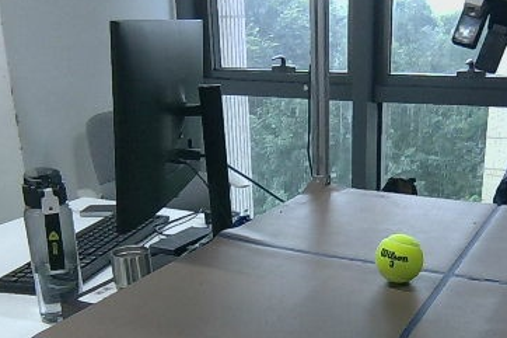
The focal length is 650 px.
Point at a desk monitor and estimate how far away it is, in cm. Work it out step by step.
Position in the image: (167, 112)
Opposite edges: (167, 20), (173, 199)
Size in pixels = √((173 - 167)² + (199 - 20)²) = 179 px
True size ≈ 31.5 cm
Depth = focal length · true size / size in pixels = 650 · 31.5 / 179 = 114.4 cm
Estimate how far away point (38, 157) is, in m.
2.270
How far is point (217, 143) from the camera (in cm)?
123.1
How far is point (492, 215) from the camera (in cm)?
125.3
